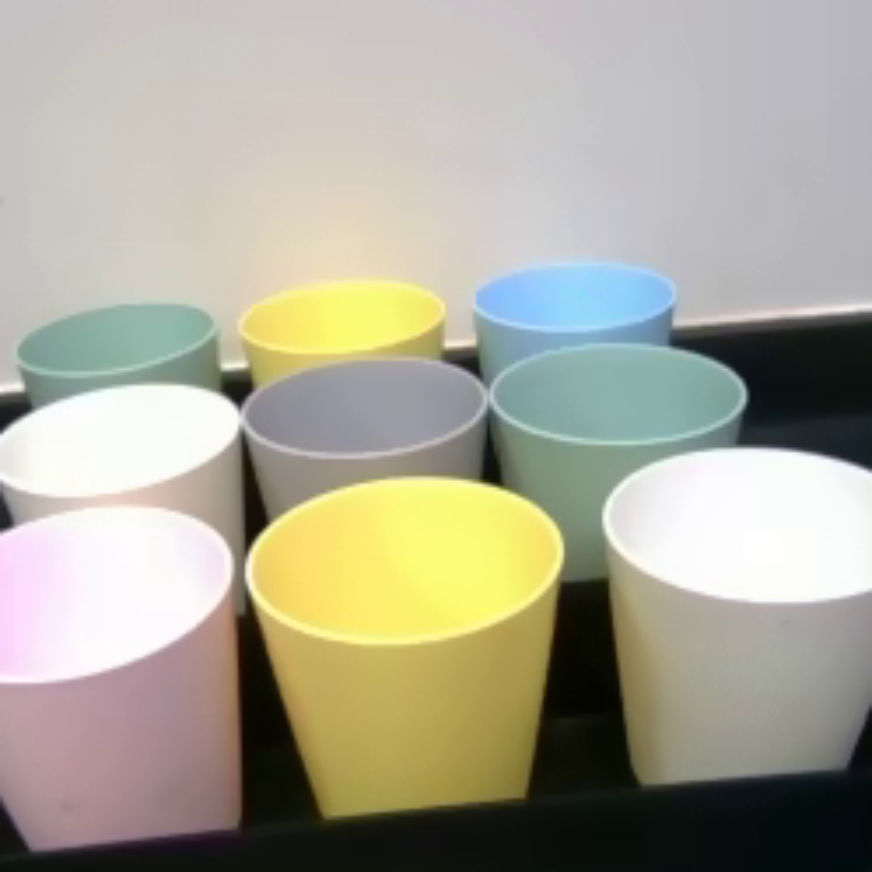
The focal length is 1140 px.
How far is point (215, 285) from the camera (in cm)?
46.1
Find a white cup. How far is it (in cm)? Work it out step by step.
Pixel: (765, 541)
Opposite edges: (760, 449), (787, 770)
Size in the image = sqrt((787 - 760)**2 + (770 - 449)**2) = 322 px
True size ~ 8.3 cm
Distance from the camera = focal length * true size / size in the image = 1140 * 8.3 / 322 = 29.4 cm
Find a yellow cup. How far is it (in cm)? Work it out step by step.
Pixel: (407, 565)
Opposite edges: (397, 482), (429, 803)
Size in the image = sqrt((429 - 397)**2 + (803 - 482)**2) = 323 px
True size ~ 8.3 cm
Distance from the camera = focal length * true size / size in the image = 1140 * 8.3 / 323 = 29.3 cm
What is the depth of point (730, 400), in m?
0.34
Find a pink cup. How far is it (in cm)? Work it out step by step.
Pixel: (75, 614)
Opposite edges: (64, 515), (100, 842)
Size in the image = sqrt((100 - 64)**2 + (842 - 515)**2) = 329 px
True size ~ 8.0 cm
Distance from the camera = focal length * true size / size in the image = 1140 * 8.0 / 329 = 27.7 cm
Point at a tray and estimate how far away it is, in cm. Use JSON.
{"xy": [604, 842], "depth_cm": 27.1}
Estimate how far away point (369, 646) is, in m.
0.23
